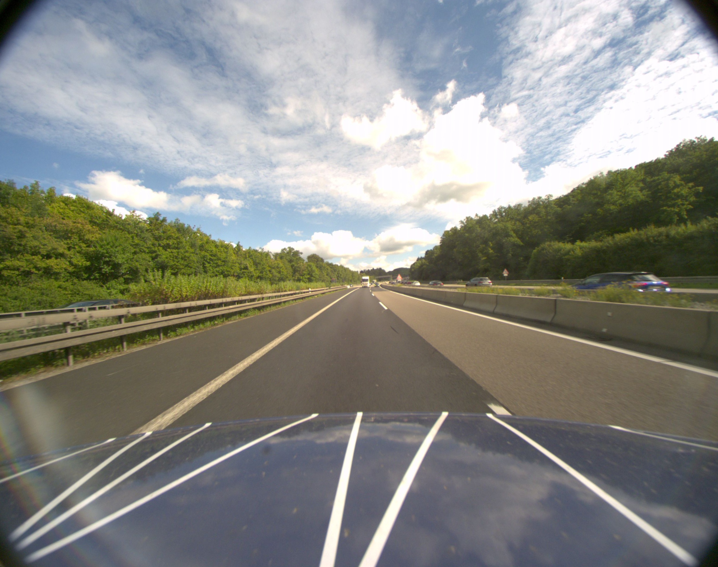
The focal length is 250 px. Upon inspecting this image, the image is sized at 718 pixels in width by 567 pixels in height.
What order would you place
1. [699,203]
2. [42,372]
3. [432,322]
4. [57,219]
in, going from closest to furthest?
[42,372] < [432,322] < [57,219] < [699,203]

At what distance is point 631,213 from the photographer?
227ft

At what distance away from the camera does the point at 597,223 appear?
7283 centimetres

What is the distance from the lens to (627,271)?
34.3 metres

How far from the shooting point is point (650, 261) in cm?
3269

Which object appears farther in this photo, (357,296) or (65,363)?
(357,296)

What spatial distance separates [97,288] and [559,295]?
34.9m

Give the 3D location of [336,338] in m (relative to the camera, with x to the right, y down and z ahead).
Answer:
(-0.74, 1.63, 7.97)

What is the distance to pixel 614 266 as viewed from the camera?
35.0m

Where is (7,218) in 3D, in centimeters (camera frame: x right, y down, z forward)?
(-2653, -508, 1897)

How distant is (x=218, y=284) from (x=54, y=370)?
665cm

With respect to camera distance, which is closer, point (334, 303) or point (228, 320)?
point (228, 320)

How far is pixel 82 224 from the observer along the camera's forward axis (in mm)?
23741

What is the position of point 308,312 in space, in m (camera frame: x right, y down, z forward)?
(-3.29, 1.63, 15.84)

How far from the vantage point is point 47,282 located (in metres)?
20.2

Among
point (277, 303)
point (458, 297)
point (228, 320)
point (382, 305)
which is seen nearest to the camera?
point (228, 320)

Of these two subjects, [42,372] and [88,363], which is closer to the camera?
[42,372]

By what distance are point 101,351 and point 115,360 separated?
53cm

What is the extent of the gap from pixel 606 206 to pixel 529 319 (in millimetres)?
90606

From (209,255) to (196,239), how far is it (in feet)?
13.2

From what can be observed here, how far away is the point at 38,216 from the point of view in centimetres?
2159

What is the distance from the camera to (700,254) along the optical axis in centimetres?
2735

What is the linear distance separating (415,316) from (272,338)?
695 cm
